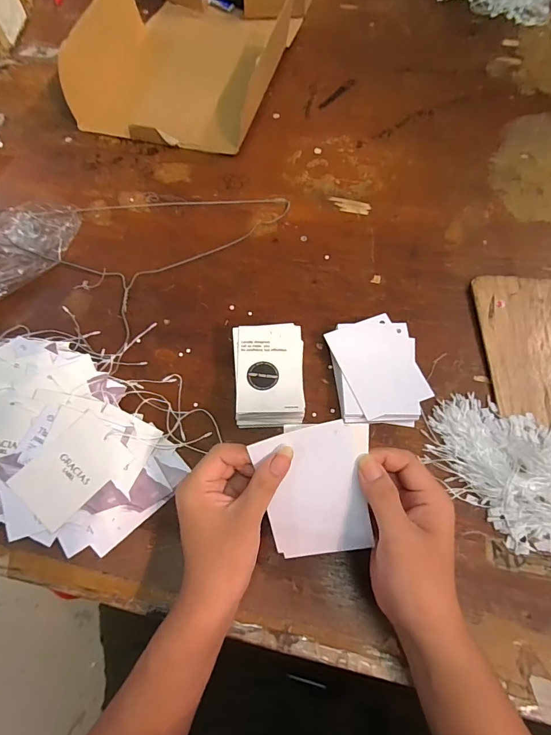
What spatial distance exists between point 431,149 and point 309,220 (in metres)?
0.210

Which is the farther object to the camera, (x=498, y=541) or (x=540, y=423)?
(x=540, y=423)

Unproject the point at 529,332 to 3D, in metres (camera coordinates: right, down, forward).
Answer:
(0.265, -0.036, 0.421)

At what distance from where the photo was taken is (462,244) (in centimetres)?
47.7

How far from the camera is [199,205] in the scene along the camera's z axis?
51.6cm

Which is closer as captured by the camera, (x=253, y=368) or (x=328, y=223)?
(x=253, y=368)

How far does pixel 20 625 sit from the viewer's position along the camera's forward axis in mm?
923

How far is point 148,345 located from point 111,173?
285 millimetres

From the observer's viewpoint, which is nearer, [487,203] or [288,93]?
[487,203]

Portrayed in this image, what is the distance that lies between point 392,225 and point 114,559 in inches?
18.36

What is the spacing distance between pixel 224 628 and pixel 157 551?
0.295 feet

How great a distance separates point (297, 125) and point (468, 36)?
336mm

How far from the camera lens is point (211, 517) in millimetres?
276

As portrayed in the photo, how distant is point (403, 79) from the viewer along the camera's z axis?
2.019ft

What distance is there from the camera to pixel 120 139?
581 mm

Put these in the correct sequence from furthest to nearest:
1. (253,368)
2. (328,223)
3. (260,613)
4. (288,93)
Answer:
(288,93) → (328,223) → (253,368) → (260,613)

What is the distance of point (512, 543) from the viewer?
1.101ft

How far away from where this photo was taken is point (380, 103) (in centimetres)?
59.2

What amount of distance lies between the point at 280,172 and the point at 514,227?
300mm

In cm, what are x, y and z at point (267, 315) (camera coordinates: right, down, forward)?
(-0.9, -5.8, 44.3)

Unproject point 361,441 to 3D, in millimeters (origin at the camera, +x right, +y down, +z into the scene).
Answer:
(61, 53, 284)

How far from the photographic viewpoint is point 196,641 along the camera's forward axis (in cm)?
26.6

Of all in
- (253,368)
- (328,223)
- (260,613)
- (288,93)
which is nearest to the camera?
(260,613)
